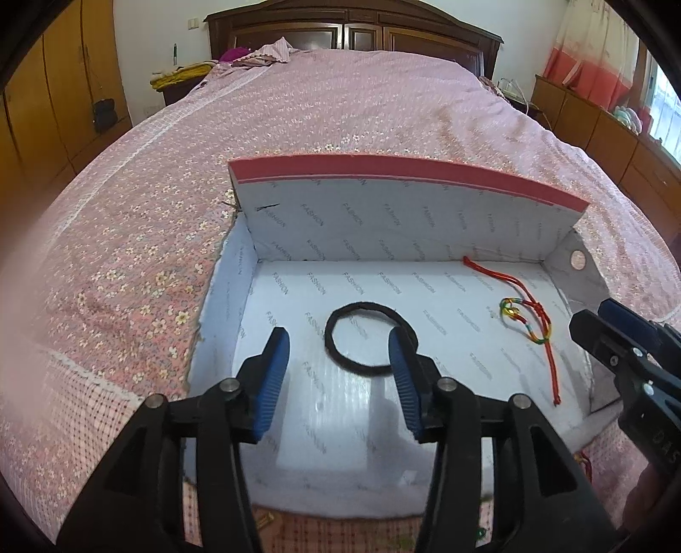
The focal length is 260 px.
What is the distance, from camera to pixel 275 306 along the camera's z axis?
17.5 cm

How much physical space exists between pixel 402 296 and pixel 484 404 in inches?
4.51

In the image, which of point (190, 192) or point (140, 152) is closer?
point (190, 192)

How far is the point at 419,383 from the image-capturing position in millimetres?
80

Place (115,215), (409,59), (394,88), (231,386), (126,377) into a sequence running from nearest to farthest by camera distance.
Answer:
(231,386) < (126,377) < (115,215) < (394,88) < (409,59)

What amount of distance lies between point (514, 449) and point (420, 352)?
10.5 cm

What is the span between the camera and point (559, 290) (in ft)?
0.585

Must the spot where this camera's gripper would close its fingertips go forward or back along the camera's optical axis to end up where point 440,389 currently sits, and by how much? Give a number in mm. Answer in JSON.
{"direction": "back", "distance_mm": 57}

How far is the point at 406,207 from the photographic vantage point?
164 millimetres

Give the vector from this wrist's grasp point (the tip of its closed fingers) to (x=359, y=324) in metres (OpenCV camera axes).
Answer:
(0.016, -0.001, 0.035)

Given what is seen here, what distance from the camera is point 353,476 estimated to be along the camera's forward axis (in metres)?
0.107

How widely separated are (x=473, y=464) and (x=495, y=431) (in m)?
0.026

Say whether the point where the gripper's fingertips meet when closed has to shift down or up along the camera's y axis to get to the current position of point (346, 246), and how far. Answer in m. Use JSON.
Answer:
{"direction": "up", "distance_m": 0.053}

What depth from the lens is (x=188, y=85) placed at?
1097 millimetres

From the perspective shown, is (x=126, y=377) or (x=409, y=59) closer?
(x=126, y=377)

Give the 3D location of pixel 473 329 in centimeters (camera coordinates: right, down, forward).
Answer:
(9.6, 4.0, 16.1)

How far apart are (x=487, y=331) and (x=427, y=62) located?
61.34 inches

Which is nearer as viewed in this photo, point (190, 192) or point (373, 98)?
point (190, 192)

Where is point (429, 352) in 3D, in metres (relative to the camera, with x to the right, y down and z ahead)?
(0.059, 0.051, 0.152)

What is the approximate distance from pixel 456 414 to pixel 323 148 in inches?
12.98

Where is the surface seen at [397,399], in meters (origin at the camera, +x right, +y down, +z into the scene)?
(0.035, 0.073, 0.134)

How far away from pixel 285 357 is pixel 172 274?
135mm

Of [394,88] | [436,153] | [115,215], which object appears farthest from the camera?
[394,88]

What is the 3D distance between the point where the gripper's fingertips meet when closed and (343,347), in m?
0.027

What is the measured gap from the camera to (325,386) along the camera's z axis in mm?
140

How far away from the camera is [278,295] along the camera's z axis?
0.181 metres

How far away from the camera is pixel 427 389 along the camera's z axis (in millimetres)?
76
